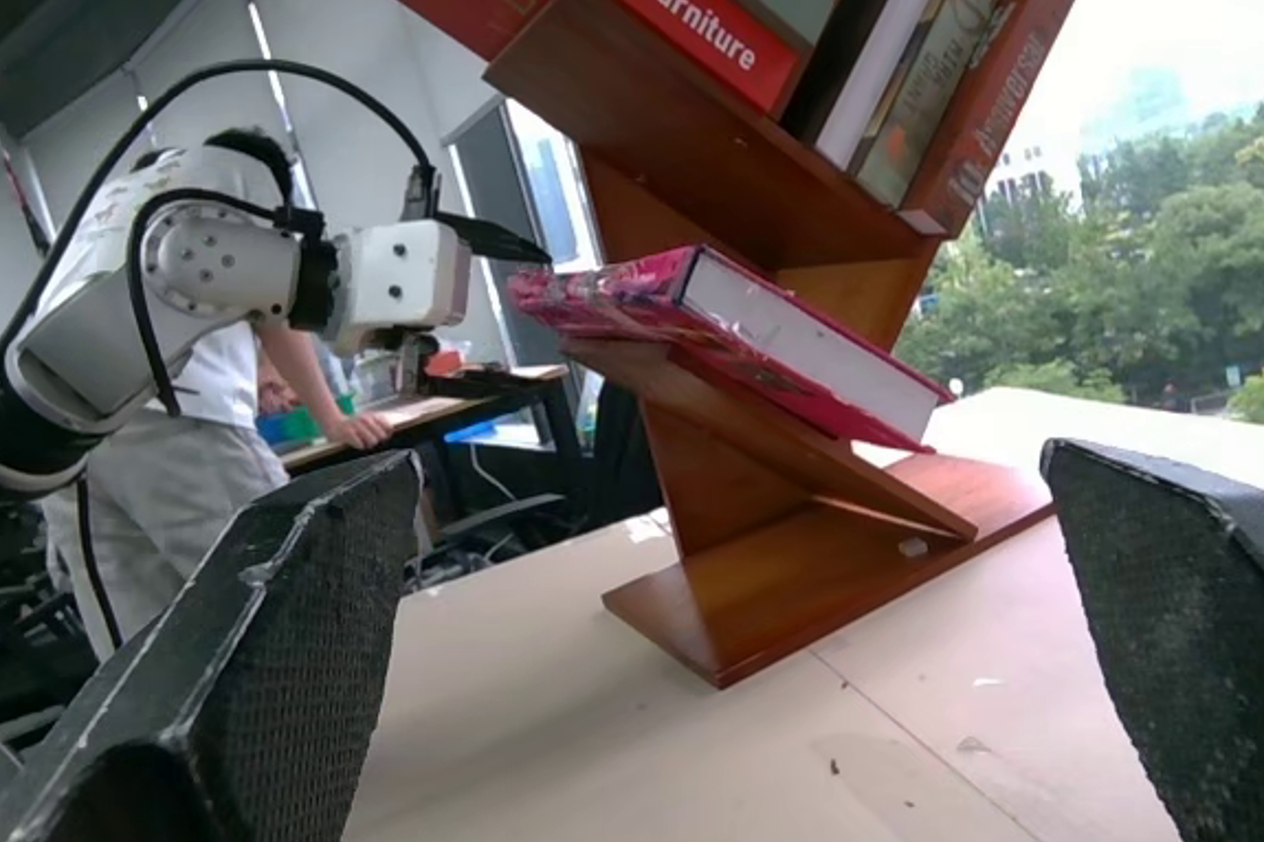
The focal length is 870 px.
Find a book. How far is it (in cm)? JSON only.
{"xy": [739, 333], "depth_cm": 35.5}
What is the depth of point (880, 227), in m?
0.471
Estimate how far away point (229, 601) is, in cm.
6.6
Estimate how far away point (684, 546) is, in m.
0.595
